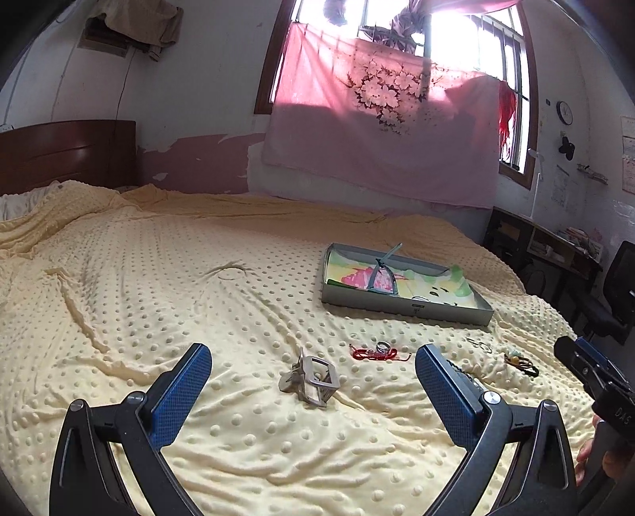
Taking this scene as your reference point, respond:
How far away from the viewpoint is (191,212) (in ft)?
3.284

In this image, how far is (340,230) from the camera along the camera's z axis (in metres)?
1.027

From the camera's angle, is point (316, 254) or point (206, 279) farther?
point (316, 254)

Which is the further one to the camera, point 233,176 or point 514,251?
point 233,176

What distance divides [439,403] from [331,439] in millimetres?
131

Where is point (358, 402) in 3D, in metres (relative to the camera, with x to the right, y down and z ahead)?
(0.049, 0.138, 0.241)

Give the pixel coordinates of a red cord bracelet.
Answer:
[375,353]

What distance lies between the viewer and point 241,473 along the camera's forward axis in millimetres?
132

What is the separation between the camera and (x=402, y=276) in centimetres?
56.3

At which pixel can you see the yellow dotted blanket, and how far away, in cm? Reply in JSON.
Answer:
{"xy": [159, 278], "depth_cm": 37.8}

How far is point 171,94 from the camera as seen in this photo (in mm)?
1018

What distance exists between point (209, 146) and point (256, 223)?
703 mm

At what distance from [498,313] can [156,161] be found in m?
1.849

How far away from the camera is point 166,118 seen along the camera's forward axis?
1.097 metres

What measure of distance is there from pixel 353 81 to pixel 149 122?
130.8 centimetres

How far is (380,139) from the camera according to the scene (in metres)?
1.092

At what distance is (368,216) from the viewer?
118.9cm

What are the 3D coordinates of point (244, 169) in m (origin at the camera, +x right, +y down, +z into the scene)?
(-0.391, -0.602, 1.238)
